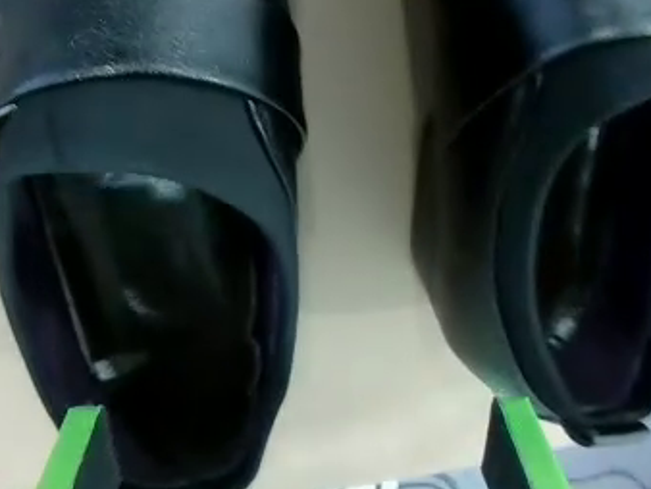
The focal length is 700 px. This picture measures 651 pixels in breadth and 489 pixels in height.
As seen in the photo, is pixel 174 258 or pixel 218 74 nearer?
pixel 218 74

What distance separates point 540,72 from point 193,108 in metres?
0.07

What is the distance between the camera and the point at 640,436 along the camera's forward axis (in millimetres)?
185

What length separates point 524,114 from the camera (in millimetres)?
145

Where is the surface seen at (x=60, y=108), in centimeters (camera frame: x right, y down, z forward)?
(-4.7, -2.4, 11.6)

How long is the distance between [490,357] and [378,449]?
0.13 meters

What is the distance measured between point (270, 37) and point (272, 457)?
215 mm

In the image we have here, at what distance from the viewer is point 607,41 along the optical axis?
0.13m

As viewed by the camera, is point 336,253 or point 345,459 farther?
point 345,459

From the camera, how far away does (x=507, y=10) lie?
143 millimetres

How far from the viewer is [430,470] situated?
332 millimetres

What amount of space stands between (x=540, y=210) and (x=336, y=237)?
10.6 centimetres

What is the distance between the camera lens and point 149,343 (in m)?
0.19

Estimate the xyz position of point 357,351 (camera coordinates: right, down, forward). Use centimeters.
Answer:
(1.3, 4.3, 28.0)

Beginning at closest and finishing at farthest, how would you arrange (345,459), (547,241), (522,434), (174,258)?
(522,434)
(174,258)
(547,241)
(345,459)

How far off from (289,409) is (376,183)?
0.348 feet

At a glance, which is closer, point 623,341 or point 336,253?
point 623,341

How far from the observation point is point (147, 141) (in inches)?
4.60

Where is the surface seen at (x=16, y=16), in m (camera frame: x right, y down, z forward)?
(-0.060, -0.044, 0.122)

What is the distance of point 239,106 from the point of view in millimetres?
128

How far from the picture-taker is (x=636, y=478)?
6.566ft

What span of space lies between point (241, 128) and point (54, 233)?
0.235 ft

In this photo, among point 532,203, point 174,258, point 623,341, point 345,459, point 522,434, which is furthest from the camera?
point 345,459
